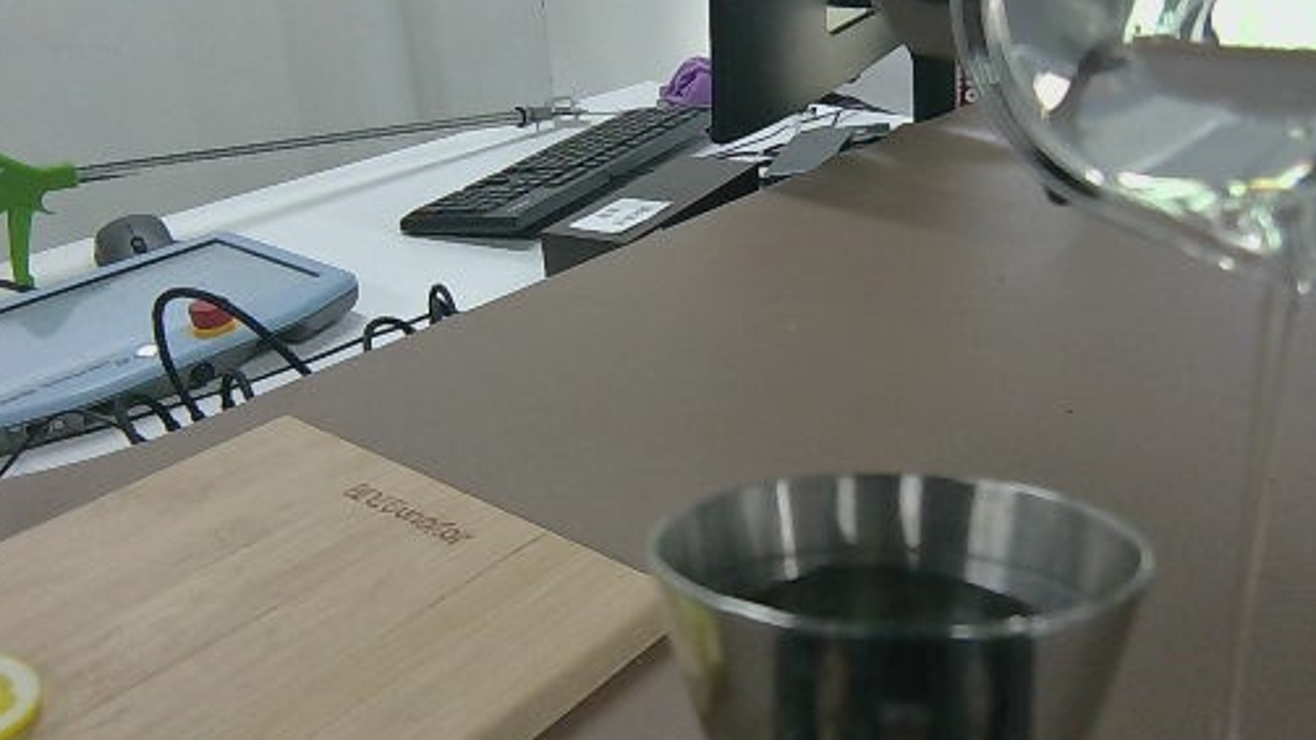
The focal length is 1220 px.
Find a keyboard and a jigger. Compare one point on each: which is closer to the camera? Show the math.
Keyboard: at (550, 181), depth ~ 121.0 cm
Jigger: at (898, 644), depth ~ 9.5 cm
Depths: 9.5 < 121.0
Closer: jigger
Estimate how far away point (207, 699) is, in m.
0.379
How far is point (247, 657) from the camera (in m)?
0.397
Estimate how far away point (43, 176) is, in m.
1.062
